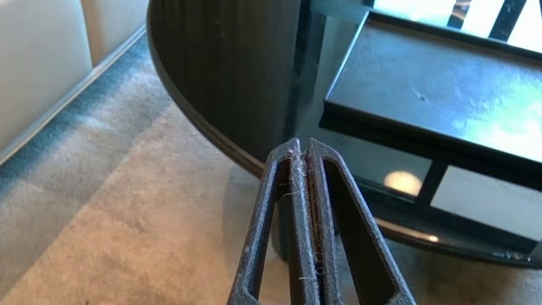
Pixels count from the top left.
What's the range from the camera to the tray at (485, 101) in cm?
~62.3cm

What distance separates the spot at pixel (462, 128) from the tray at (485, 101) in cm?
~7.0cm

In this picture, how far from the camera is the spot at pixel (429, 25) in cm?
~73.0cm

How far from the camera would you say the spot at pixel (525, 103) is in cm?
~62.5cm

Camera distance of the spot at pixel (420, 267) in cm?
~96.7cm

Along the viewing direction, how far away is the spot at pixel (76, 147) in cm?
~114.5cm

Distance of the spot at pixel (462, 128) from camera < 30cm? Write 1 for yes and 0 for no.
0

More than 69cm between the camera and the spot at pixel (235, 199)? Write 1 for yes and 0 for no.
1

